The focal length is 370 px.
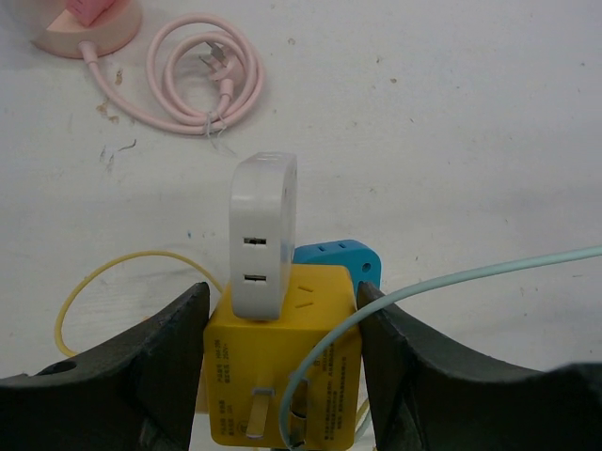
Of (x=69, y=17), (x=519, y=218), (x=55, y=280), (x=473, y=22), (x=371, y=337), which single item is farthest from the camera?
(x=473, y=22)

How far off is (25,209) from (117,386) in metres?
0.265

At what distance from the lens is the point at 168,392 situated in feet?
0.320

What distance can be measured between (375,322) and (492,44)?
419 millimetres

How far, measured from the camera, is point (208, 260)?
0.918 feet

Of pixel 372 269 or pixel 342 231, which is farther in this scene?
pixel 342 231

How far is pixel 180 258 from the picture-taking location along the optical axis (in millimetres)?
276

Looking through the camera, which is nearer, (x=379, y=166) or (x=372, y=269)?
(x=372, y=269)

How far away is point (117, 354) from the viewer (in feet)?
0.266

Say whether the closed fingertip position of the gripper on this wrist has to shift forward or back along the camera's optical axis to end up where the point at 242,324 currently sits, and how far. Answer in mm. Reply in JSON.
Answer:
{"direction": "back", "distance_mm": 24}

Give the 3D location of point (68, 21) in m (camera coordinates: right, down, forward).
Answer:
(-0.188, -0.163, 0.285)

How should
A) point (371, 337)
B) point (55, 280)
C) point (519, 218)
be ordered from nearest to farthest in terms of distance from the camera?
point (371, 337) < point (55, 280) < point (519, 218)

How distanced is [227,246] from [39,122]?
180 mm

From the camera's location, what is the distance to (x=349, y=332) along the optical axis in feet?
0.403

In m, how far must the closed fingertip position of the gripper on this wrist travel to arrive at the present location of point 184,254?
0.155

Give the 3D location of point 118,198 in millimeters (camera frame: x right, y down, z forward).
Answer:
(-146, -23, 282)

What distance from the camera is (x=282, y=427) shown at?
12.8cm

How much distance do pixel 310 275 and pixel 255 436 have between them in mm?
65

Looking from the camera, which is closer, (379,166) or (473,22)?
(379,166)

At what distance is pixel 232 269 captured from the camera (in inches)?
4.50

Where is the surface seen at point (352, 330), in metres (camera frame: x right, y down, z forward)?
(0.015, 0.034, 0.123)

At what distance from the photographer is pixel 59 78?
0.303m

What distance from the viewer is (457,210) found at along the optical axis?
1.092 feet

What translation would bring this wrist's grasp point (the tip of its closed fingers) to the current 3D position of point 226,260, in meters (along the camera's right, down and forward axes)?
(-0.054, 0.000, 0.134)

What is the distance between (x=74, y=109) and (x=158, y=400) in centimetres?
29.3

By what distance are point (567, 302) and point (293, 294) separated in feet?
0.992

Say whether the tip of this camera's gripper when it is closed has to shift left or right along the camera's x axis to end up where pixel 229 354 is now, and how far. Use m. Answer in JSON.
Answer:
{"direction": "left", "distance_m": 0.018}
